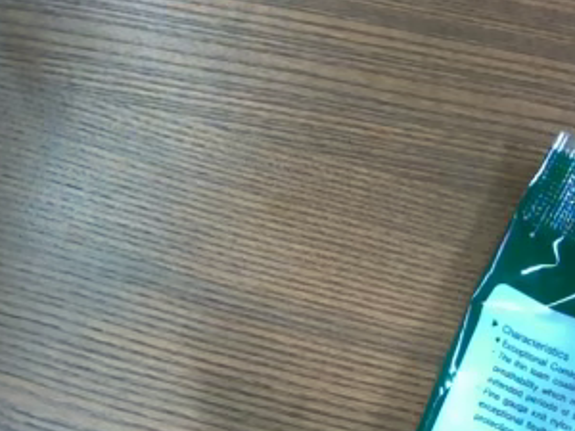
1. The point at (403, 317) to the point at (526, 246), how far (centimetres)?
4.0 cm
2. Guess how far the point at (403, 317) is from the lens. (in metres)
0.182 m
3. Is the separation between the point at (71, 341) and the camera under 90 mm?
no
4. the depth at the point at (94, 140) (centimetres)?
18.1 cm
